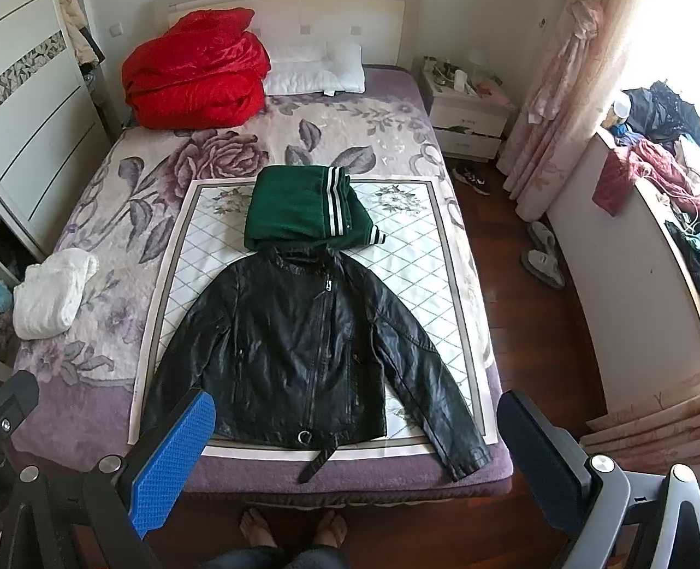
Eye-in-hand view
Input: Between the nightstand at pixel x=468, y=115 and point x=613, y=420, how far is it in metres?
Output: 1.667
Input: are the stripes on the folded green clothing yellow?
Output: no, they're white
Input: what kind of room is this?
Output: it looks like a bedroom, with a bed taking up most of the view.
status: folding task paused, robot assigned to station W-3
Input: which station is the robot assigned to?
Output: the robot is assigned to station W-3.
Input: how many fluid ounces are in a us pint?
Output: there are 16 us fluid ounces in a us pint.
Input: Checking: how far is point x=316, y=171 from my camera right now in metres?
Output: 0.970
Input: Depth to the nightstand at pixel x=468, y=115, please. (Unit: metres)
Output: 1.614
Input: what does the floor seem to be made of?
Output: it looks like dark reddish-brown wood.
